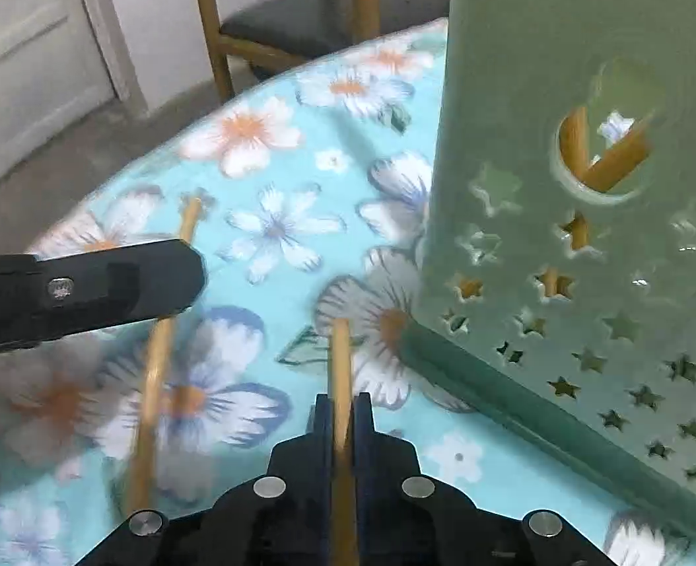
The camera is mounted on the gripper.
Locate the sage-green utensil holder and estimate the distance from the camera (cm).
(636,245), 5.5 cm
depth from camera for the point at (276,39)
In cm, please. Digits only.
52.1
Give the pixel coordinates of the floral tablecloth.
(273,230)
